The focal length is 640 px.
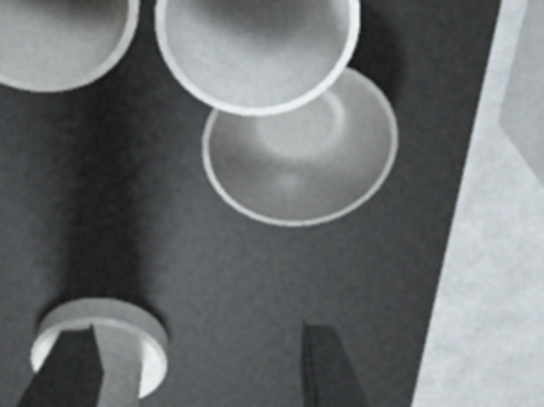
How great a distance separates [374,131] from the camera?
13.10 inches

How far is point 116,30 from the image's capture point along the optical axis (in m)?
0.222

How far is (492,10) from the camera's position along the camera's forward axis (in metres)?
0.315

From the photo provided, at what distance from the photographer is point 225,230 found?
39.0 cm

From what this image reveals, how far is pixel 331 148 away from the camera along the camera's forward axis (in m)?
0.353

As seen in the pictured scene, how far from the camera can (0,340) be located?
0.437 metres

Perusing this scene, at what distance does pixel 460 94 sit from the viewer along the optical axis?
34.2 centimetres

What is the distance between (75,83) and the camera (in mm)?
218

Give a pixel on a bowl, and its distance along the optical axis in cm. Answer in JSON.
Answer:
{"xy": [303, 154], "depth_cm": 35.5}
